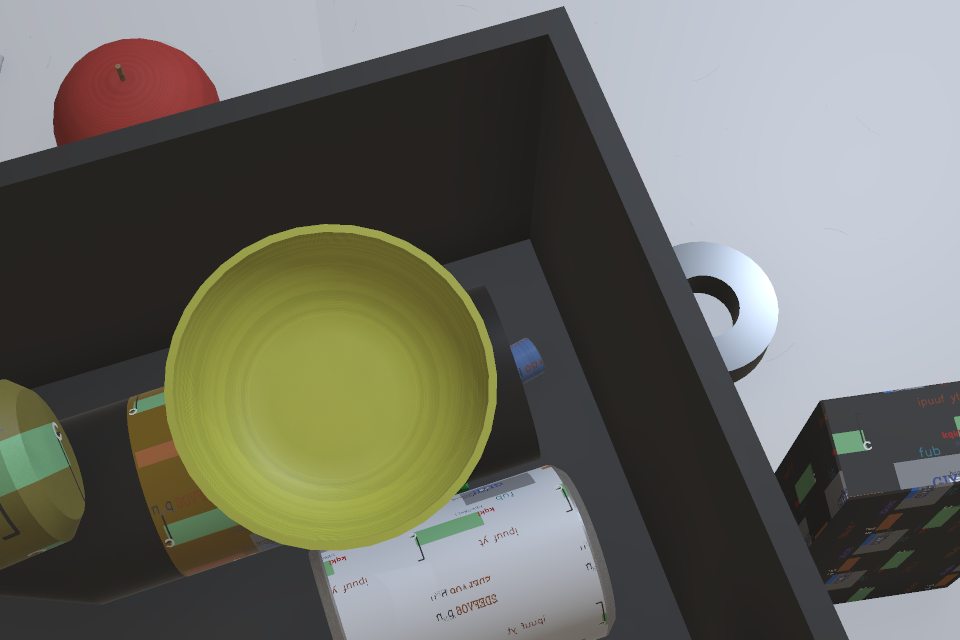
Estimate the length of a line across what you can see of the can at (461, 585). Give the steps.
Physical span ≈ 10.9 cm
Edge pixels: (330, 627), (599, 543)
Span in pixels = √((599 - 330)² + (627 - 543)²) = 282 px
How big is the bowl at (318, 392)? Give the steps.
Physical span ≈ 11.9 cm
Edge pixels: (182, 461), (478, 313)
Span in pixels = √((478 - 182)² + (461 - 313)²) = 331 px
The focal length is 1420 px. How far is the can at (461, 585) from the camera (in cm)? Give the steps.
Distance = focal length · physical span / span in pixels = 1420 · 10.9 / 282 = 54.9 cm
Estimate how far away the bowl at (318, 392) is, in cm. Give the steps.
Distance = focal length · physical span / span in pixels = 1420 · 11.9 / 331 = 51.1 cm
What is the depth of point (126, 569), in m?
0.549
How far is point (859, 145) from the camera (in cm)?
72.3
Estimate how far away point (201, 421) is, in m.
0.521
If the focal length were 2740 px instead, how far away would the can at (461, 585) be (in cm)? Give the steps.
Distance = focal length · physical span / span in pixels = 2740 · 10.9 / 282 = 105.9 cm
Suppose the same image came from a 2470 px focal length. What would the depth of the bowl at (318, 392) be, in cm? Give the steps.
Distance = focal length · physical span / span in pixels = 2470 · 11.9 / 331 = 88.8 cm
